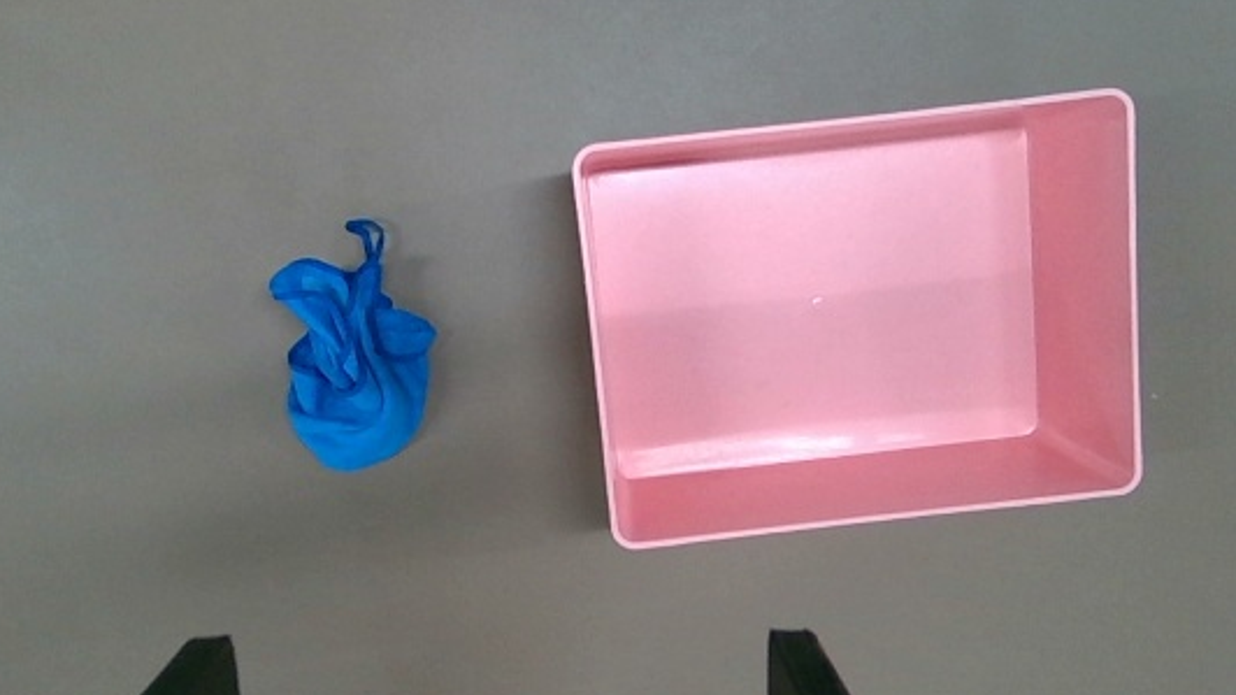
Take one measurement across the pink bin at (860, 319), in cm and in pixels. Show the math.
Actual size ≈ 33.2 cm
Opposite edges: (592, 349), (1135, 290)
Size in pixels = sqrt((1135 - 592)^2 + (349 - 290)^2) = 546 px
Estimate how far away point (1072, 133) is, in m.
0.548
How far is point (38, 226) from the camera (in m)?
0.610
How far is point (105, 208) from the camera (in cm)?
60.8
